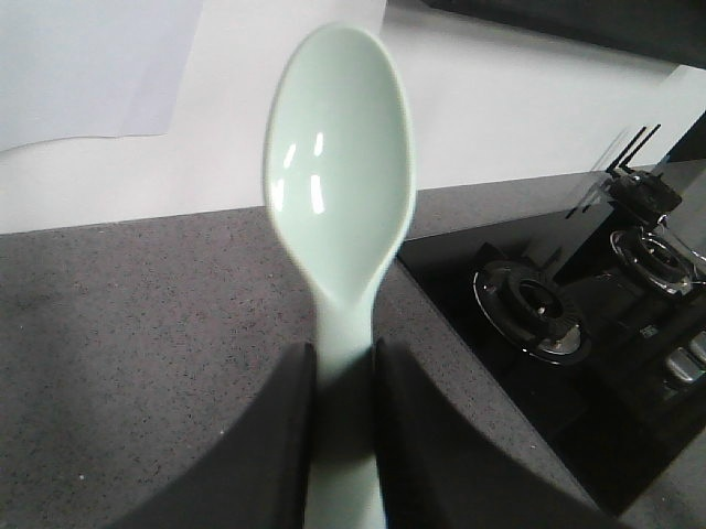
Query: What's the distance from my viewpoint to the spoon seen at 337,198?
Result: Maybe 140 mm.
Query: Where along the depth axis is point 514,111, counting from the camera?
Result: Approximately 901 mm.
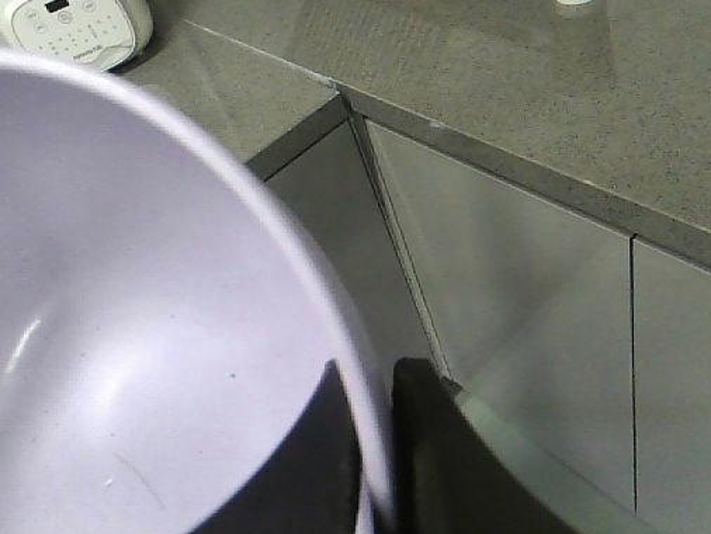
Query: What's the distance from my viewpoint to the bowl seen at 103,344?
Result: Maybe 169 mm.
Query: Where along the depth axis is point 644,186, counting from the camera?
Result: Approximately 605 mm.
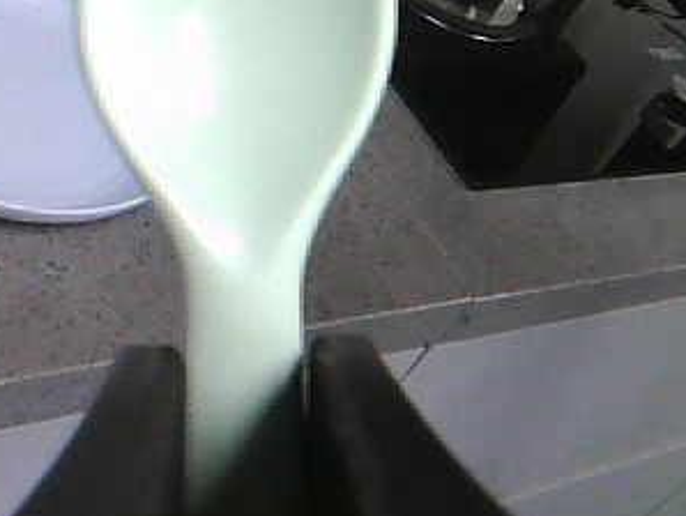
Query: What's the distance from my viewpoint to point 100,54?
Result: Maybe 135 mm.
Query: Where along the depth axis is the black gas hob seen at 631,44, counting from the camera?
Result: Approximately 1065 mm.
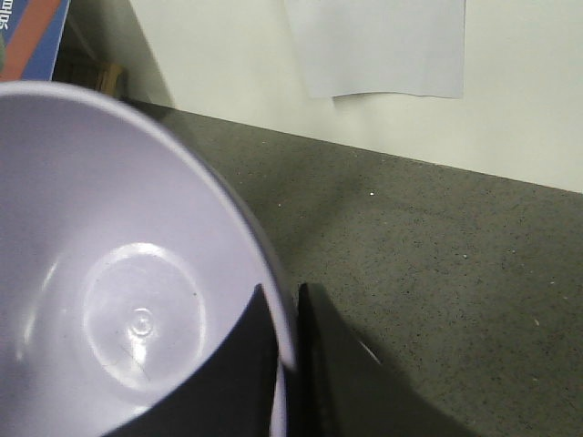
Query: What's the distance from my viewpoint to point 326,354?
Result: Maybe 81 mm.
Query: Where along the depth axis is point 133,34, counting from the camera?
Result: Approximately 866 mm.
